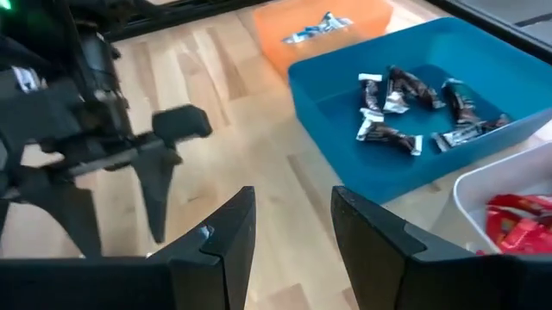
In this photo, of the surface at [112, 126] and the surface at [442, 254], the one closer to the camera is the surface at [442, 254].
The estimated depth of the surface at [304, 294] from the camera is 9 inches.
The difference in camera distance, the surface at [201, 105] minus the surface at [510, 130], is 6 inches.
In this image, the depth of the surface at [191, 16] is roughly 23 inches.
The distance between the lens and the surface at [354, 257] is 3 inches.
Between the surface at [442, 254] and the surface at [510, 130], the distance is 11 inches.
